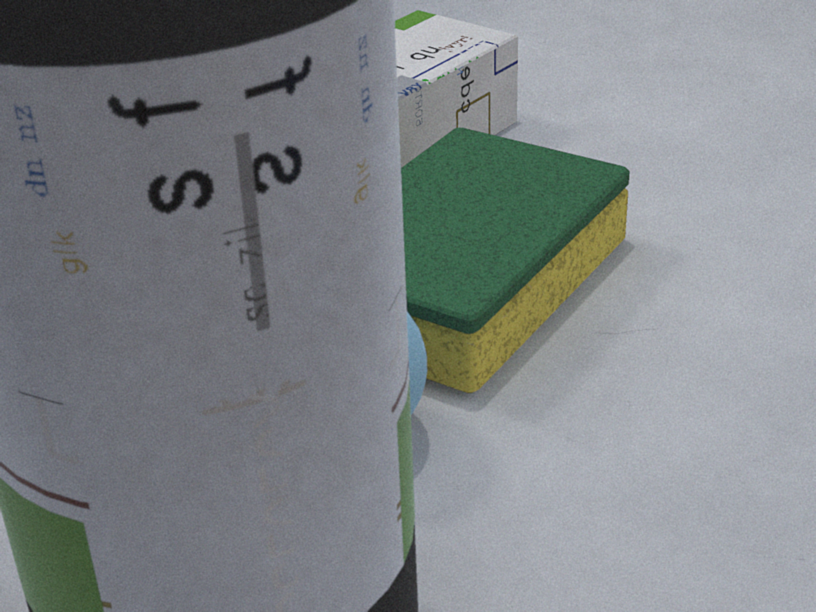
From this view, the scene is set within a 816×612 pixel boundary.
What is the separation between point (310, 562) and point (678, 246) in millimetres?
229

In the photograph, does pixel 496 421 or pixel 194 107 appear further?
pixel 496 421

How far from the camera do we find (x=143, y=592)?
210mm

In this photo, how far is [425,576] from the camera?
29.4 cm

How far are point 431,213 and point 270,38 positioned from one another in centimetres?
21.6

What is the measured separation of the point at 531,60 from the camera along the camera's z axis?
1.775 feet

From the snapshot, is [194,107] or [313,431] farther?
[313,431]

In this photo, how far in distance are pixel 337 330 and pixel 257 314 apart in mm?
16

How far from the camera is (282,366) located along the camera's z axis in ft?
0.630

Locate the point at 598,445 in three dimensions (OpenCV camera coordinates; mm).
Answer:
(49, 35, 330)

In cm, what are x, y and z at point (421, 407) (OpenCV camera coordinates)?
(0.4, 2.7, 34.6)

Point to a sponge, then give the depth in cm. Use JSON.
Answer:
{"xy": [500, 244], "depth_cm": 36.5}

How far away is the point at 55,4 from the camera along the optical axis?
0.512 ft

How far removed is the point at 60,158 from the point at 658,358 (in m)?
0.227

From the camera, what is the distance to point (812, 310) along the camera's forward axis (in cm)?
37.8

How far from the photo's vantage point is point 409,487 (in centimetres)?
23.8

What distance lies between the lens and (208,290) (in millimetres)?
180

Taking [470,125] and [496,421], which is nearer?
[496,421]
